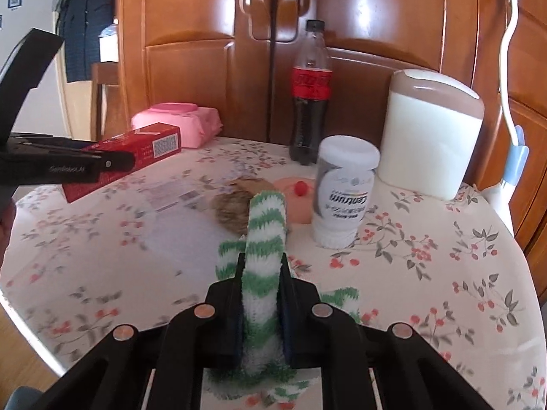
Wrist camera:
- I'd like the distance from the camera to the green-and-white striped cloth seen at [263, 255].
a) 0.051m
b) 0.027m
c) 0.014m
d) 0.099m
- d
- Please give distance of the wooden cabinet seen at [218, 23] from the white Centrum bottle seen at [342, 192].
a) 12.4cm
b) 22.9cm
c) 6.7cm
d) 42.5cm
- d
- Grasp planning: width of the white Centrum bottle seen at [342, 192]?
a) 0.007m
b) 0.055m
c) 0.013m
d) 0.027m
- b
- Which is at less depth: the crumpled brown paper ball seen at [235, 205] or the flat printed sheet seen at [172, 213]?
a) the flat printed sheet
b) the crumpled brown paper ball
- b
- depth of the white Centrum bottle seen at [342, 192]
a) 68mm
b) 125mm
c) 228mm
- c
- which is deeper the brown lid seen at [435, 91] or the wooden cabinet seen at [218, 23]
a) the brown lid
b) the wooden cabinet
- b
